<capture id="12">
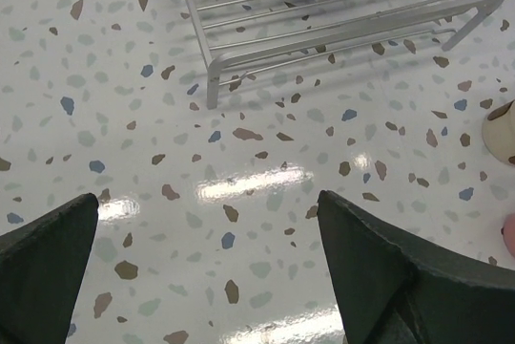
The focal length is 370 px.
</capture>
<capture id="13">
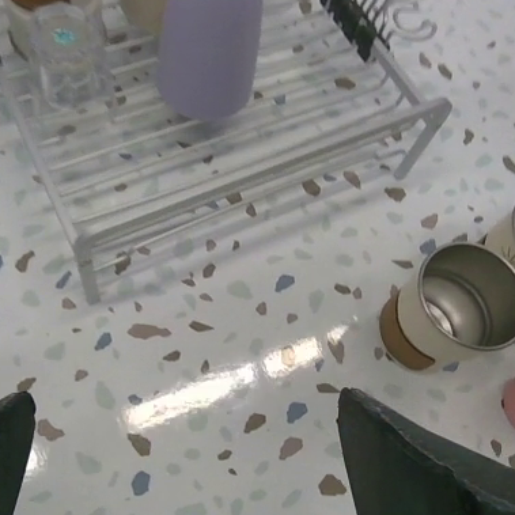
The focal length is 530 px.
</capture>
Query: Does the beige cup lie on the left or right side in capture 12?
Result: right
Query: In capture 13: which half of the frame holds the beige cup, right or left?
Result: left
